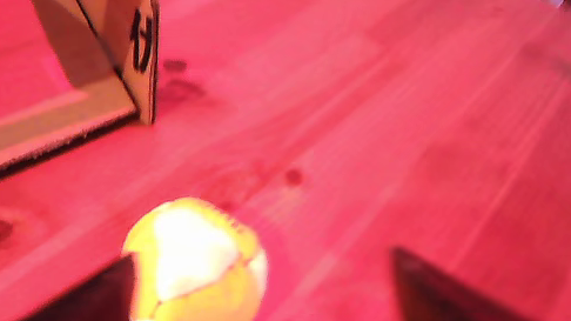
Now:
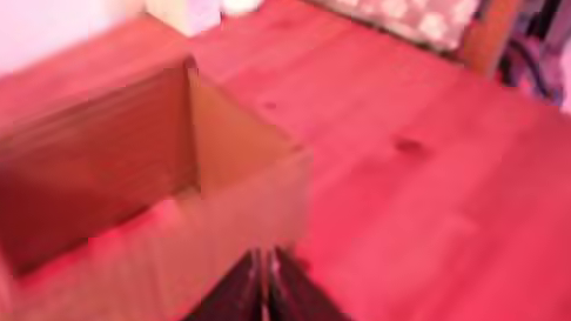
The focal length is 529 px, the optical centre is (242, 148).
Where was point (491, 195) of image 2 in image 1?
[398, 25]
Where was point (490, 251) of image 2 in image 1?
[393, 69]
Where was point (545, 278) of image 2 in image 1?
[449, 96]
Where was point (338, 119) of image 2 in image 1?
out of view
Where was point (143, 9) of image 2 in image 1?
out of view
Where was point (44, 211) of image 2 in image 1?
out of view
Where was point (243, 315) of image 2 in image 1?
on the gripper
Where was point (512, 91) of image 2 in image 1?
out of view
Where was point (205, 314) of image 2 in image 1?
on the gripper
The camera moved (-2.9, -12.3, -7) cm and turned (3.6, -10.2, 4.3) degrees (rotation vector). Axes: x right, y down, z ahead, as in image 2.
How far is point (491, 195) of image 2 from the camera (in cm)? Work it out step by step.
Same point in image 1: (398, 25)
Lens distortion: small
Without the rotation = (398, 25) rotated by (-3.6, 10.2, -4.3) degrees = (495, 37)
Disparity in y = 37 - 195 = -158 px
Pixels from centre = 37 - 148 = -111 px
Depth = (focal length * move down - pixels from centre * move ahead) / disparity = (529 * (-12.3) - (-111) * (-7)) / (-158) = (-6506.7 - 777) / (-158) = -7283.7 / (-158) = 46.1 cm
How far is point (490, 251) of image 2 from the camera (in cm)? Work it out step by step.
Same point in image 1: (393, 69)
Lens distortion: small
Without the rotation = (393, 69) rotated by (-3.6, 10.2, -4.3) degrees = (494, 83)
Disparity in y = 83 - 251 = -168 px
Pixels from centre = 83 - 148 = -65 px
Depth = (focal length * move down - pixels from centre * move ahead) / disparity = (529 * (-12.3) - (-65) * (-7)) / (-168) = (-6506.7 - 455) / (-168) = -6961.7 / (-168) = 41.4 cm
